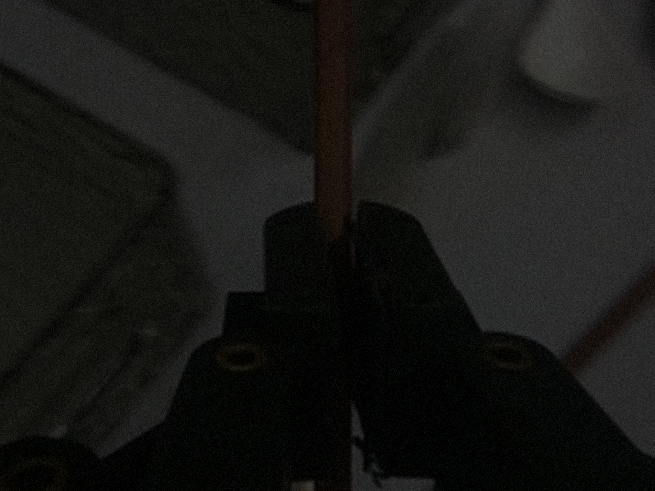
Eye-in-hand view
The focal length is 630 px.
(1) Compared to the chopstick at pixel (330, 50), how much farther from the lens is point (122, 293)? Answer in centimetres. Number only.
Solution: 5.6
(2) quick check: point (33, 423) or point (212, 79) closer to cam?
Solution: point (33, 423)
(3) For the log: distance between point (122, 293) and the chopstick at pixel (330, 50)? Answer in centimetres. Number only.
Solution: 8.9
